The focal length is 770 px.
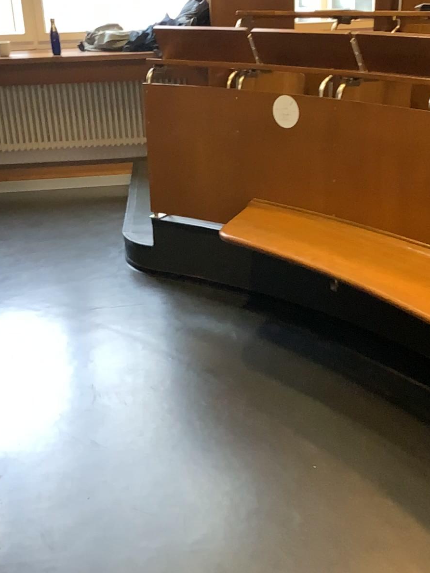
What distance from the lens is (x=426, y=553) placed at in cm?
210

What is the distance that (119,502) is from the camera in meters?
2.38

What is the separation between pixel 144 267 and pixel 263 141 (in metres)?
1.04

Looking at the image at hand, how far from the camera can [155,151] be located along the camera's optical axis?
3827 mm

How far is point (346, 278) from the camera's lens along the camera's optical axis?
8.88 feet

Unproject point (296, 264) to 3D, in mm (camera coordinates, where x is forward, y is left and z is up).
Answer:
(3176, -337, 92)

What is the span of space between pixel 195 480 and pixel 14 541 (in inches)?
21.5

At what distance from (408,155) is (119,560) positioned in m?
1.69

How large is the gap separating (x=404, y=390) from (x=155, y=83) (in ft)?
6.27

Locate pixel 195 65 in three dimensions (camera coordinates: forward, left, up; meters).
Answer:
(3.60, 0.10, 1.05)

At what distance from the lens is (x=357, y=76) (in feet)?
9.75

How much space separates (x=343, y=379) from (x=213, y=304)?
92 centimetres

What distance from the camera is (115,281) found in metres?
3.99

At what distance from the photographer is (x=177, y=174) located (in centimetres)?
378

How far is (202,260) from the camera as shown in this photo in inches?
153

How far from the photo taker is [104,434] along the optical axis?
272 centimetres

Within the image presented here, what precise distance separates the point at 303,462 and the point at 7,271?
2287 millimetres

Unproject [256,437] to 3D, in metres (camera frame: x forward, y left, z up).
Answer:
(2.65, -0.14, -0.51)
